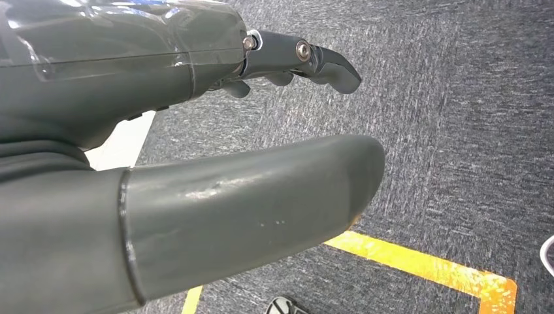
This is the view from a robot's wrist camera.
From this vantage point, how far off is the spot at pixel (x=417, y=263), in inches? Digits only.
25

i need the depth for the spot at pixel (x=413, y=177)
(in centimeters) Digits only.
71

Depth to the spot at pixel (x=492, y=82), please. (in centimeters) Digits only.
68

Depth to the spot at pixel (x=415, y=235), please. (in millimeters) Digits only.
670

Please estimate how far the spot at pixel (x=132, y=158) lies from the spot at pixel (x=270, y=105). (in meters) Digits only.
0.74

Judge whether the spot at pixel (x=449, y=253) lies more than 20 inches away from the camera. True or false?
true

